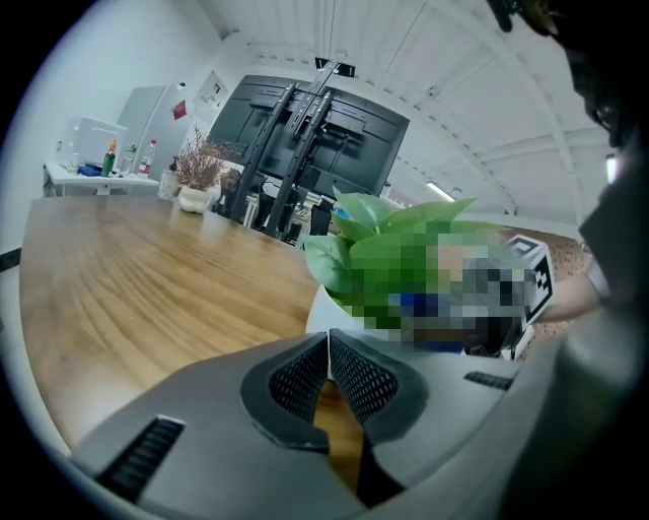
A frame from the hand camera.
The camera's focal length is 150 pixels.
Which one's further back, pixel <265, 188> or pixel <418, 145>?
Of the pair pixel <265, 188> and pixel <418, 145>, the one farther out is pixel <418, 145>.
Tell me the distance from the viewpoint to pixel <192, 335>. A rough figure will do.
Pixel <192, 335> has a depth from the camera of 0.11 m.
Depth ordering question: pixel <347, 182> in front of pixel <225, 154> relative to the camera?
No
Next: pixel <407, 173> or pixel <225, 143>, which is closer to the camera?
Between pixel <407, 173> and pixel <225, 143>, the one that comes first in depth is pixel <225, 143>.
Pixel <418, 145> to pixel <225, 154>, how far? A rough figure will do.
A string stretched from pixel <418, 145> to pixel <225, 154> would measure 3.40 m.
